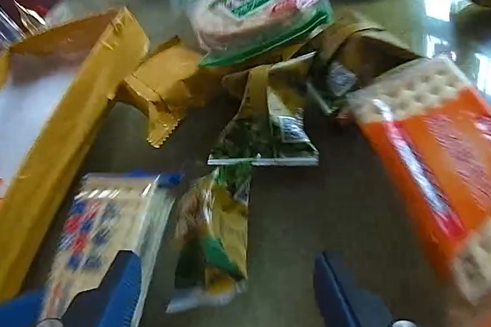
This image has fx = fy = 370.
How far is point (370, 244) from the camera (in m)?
0.167
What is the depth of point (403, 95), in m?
0.146
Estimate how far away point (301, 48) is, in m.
0.185
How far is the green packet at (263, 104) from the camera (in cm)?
17.4
